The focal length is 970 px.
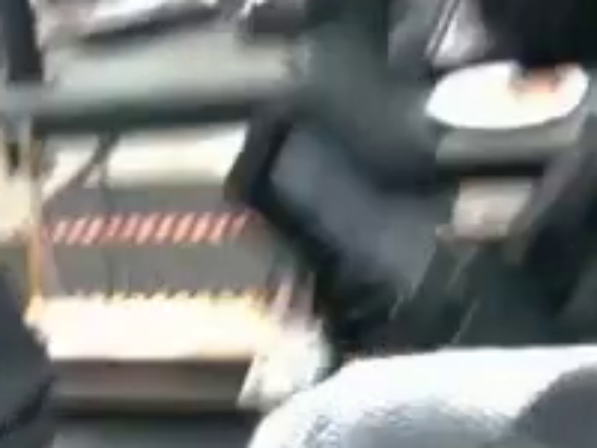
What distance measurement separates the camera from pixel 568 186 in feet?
0.858

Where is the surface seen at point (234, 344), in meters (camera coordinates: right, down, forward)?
(-0.053, 0.099, 0.785)

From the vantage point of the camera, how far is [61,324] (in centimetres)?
83.8

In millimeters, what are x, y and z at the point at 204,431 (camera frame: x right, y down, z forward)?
(-69, 151, 692)

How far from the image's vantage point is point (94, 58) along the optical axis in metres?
1.216

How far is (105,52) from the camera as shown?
123.9 cm

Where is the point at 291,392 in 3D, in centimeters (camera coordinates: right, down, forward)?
(-0.7, 12.3, 70.4)

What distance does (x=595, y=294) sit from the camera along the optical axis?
10.09 inches

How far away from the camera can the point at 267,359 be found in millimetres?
747

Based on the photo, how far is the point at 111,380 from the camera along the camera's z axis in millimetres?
750

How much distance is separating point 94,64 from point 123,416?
58.9 cm

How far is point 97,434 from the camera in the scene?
701 mm

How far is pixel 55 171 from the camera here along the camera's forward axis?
1.168 metres

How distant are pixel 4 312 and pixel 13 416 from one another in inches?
3.51
